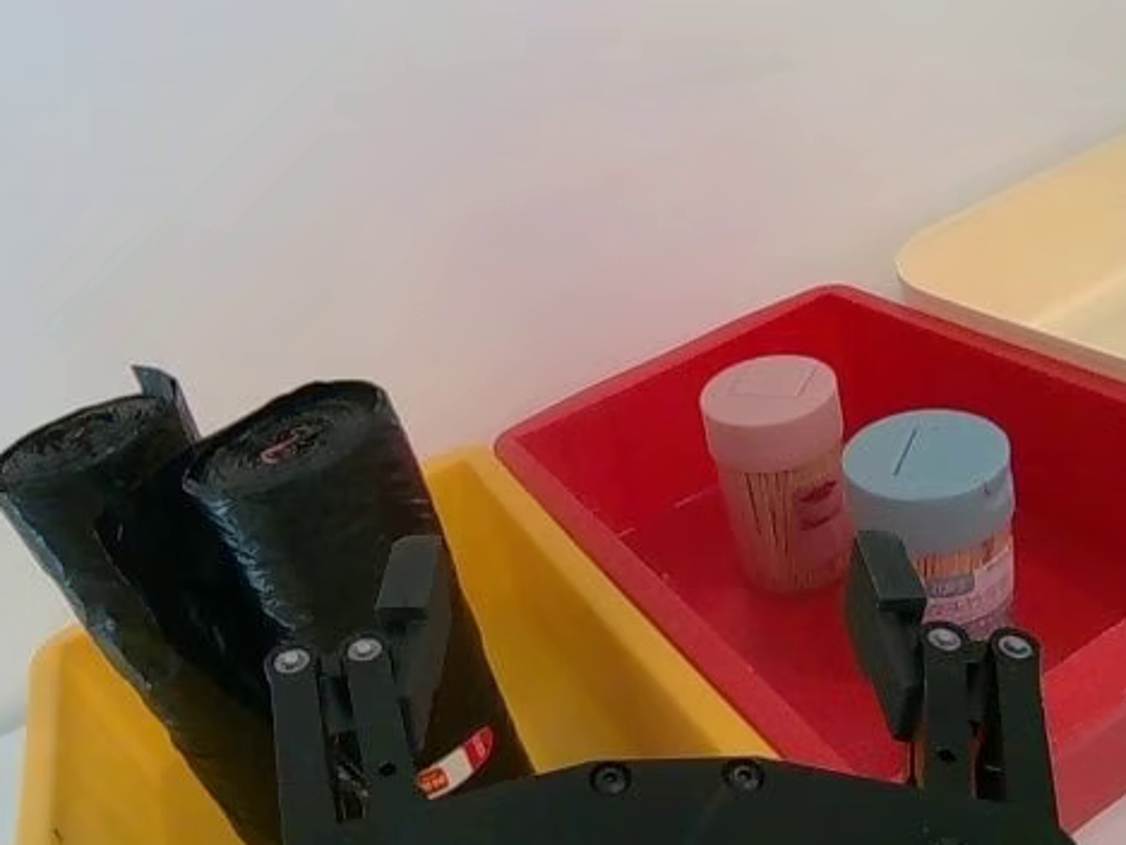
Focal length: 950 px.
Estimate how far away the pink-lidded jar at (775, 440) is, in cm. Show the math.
Actual size ≈ 9.1 cm
Edges: (763, 356), (797, 591)
Apparent size = √((797 − 763)² + (591 − 356)²) = 237 px
Depth = focal length × actual size / apparent size = 950 × 9.1 / 237 = 36.5 cm
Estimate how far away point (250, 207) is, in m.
0.397
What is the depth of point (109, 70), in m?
0.357
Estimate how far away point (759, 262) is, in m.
0.517
